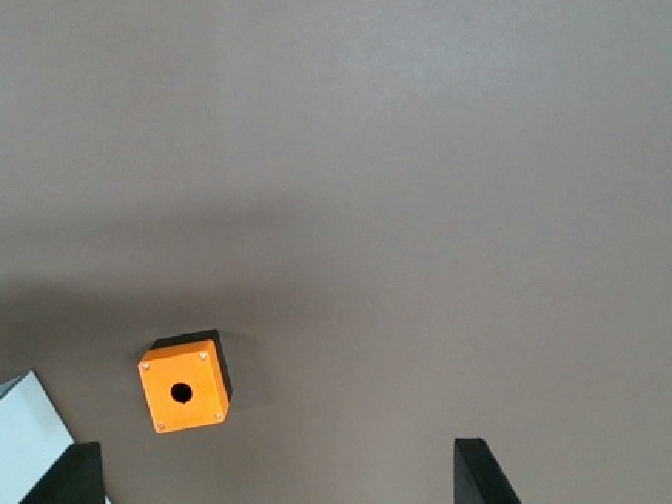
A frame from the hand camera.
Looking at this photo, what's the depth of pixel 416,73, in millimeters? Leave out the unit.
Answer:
591
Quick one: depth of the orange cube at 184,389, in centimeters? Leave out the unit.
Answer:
60.7
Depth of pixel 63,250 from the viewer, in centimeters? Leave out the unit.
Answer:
62.3
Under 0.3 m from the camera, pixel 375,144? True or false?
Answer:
False
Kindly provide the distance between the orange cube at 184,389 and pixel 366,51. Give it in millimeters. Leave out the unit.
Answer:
385
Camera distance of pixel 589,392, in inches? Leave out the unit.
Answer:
26.5
